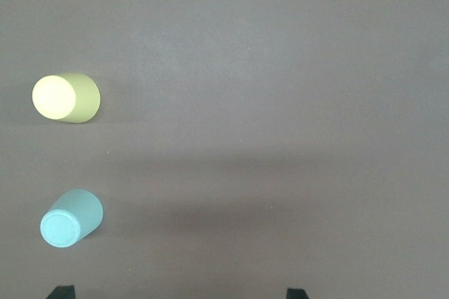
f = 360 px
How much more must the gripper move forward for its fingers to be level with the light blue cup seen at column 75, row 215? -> ~333mm
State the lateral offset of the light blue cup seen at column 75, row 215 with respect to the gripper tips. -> Left: 172mm
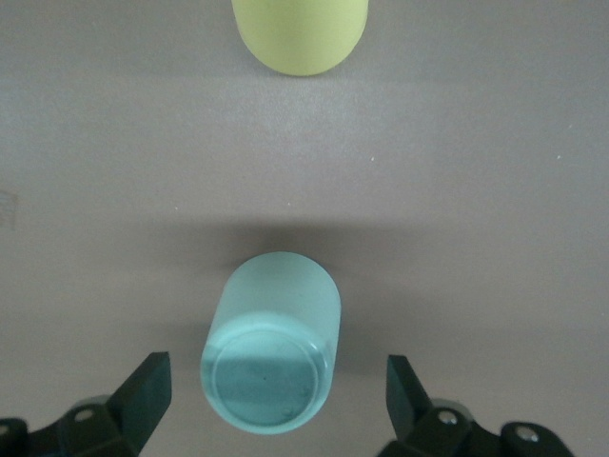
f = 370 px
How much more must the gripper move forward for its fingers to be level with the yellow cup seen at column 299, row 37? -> ~23mm
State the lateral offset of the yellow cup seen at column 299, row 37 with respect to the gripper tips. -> Right: 7mm
